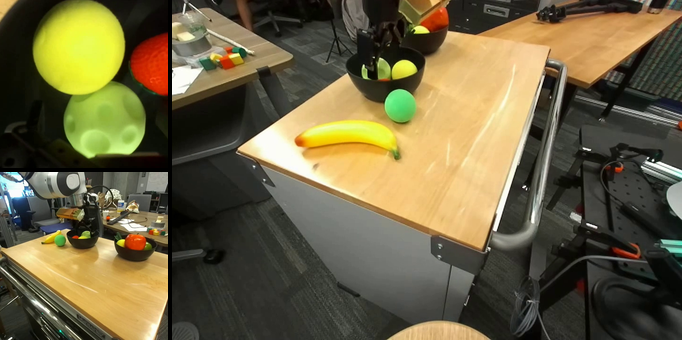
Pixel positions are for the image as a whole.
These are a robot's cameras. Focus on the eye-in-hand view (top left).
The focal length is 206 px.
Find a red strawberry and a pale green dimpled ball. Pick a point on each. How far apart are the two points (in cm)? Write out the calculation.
Red strawberry: pixel (166, 63), depth: about 13.4 cm
Pale green dimpled ball: pixel (106, 109), depth: about 14.2 cm
Gap across the image: about 4.8 cm
Depth gap = 14.2 - 13.4 = 0.8 cm
Distance = sqrt(gap across the image^2 + depth gap^2) = sqrt(4.8^2 + 0.8^2) = 4.9 cm
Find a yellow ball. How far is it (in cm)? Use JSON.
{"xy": [78, 48], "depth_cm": 11.5}
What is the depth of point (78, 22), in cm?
11.4
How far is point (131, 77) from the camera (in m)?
0.181
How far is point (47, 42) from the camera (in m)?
0.120
